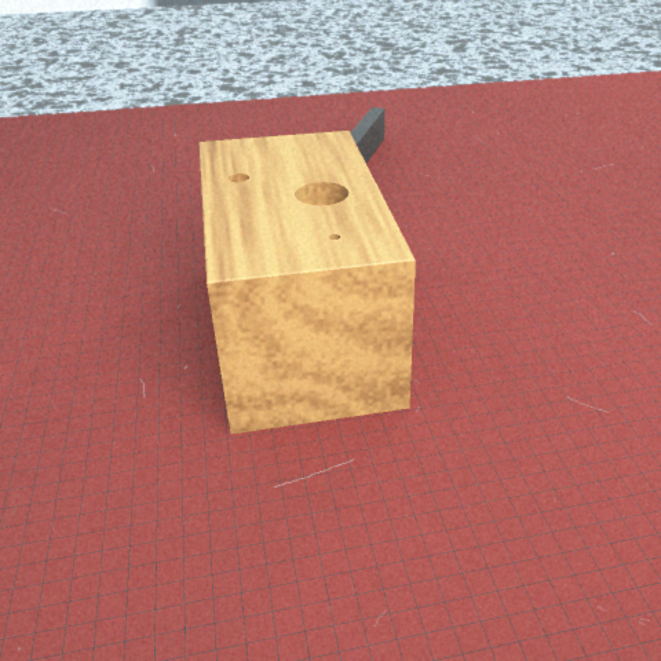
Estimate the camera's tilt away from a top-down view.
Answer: 54 degrees
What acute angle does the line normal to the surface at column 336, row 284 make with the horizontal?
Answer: 0 degrees
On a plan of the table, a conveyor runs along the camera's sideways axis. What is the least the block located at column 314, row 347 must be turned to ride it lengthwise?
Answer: 81 degrees
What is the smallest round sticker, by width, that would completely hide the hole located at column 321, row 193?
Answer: 21 mm
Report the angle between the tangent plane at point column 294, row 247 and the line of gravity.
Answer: 90 degrees
